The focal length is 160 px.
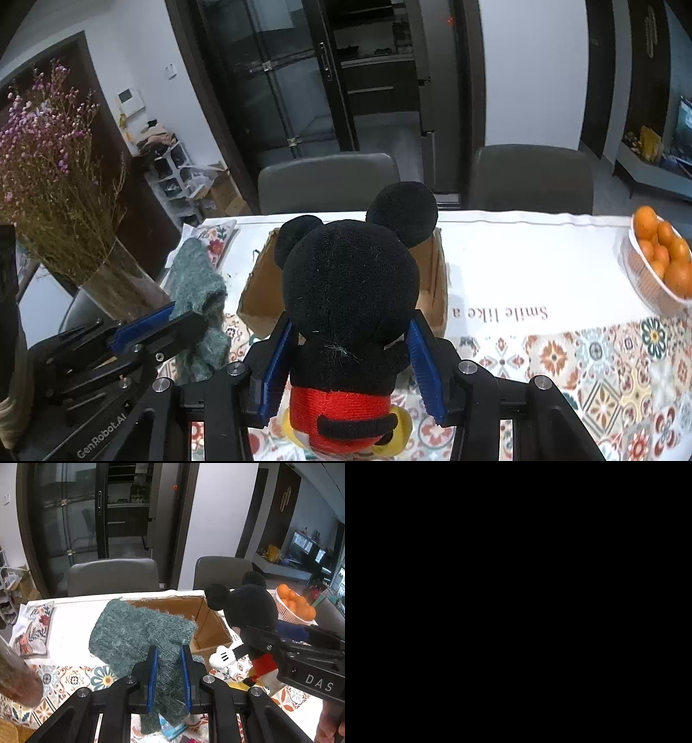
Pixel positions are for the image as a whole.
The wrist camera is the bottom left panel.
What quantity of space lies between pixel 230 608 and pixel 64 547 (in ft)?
5.227

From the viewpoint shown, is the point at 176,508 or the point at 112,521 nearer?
the point at 176,508

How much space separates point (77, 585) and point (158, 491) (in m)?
1.194

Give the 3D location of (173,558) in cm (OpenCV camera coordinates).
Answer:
(1.0, -44.9, 154.2)

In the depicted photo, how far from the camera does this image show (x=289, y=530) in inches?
87.10

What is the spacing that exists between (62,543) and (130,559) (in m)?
1.120

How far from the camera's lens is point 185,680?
0.081 m

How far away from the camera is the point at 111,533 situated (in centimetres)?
279.8

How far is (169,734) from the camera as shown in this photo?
0.768 feet

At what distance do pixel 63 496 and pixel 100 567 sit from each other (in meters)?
1.058

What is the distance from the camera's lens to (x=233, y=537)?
55.46 inches

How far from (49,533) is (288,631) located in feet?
5.600

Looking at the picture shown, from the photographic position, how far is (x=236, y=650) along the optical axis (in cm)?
13.5

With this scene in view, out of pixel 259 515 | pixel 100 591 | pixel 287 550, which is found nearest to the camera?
pixel 100 591

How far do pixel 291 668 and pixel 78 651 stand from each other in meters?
0.466

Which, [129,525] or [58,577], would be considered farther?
[129,525]

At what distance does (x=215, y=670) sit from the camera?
0.393m

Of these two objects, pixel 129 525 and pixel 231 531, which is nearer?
pixel 231 531

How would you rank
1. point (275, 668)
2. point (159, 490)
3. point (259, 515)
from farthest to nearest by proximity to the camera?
point (259, 515)
point (159, 490)
point (275, 668)

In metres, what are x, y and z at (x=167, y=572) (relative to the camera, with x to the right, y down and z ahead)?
(-0.059, -0.351, 1.783)

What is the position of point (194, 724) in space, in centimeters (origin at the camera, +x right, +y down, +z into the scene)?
(5.3, 27.7, 27.6)

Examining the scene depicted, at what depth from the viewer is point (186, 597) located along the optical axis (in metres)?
0.373

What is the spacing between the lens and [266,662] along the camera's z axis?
0.122m
